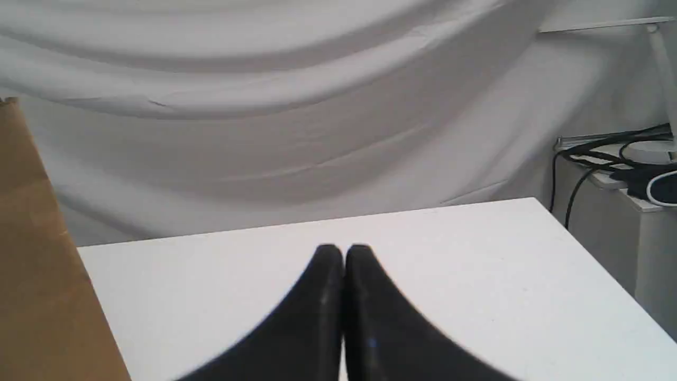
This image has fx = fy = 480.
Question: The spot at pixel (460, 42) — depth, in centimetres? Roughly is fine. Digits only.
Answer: 103

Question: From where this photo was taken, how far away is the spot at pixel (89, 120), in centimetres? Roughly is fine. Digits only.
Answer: 104

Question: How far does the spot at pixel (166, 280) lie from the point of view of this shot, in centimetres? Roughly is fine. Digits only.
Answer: 60

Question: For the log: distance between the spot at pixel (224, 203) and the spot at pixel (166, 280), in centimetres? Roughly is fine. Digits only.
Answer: 56

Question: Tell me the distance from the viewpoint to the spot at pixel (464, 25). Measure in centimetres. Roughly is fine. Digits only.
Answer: 101

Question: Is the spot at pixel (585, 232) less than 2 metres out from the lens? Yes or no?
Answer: yes

